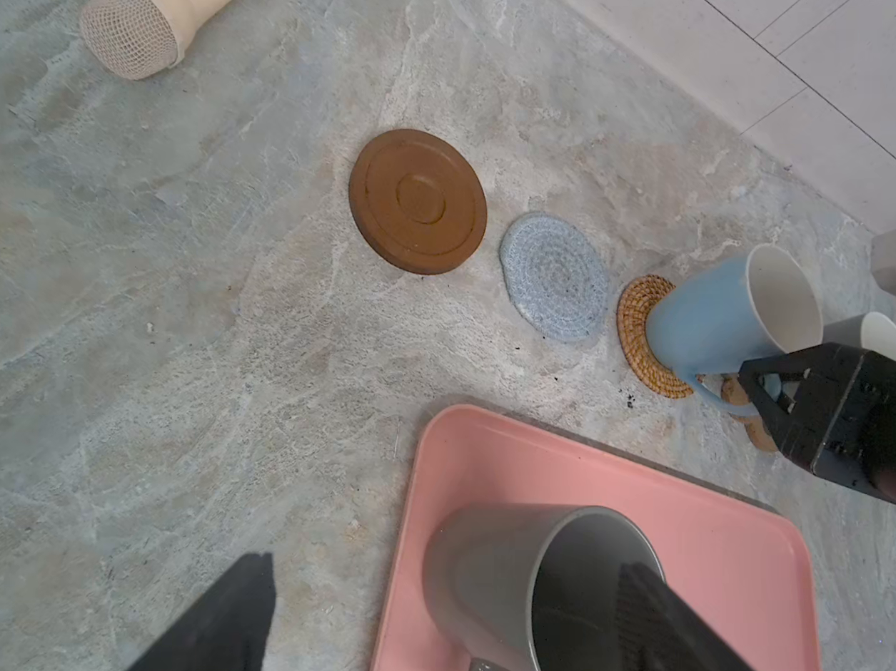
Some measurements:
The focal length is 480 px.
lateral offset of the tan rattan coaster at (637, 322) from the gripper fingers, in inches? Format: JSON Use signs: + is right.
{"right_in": 6.5}
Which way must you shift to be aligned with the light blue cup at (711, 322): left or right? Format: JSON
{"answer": "right"}
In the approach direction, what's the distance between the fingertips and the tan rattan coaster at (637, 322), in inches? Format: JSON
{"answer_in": 11.9}
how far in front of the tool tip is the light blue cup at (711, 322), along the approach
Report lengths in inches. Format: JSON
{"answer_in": 9.7}
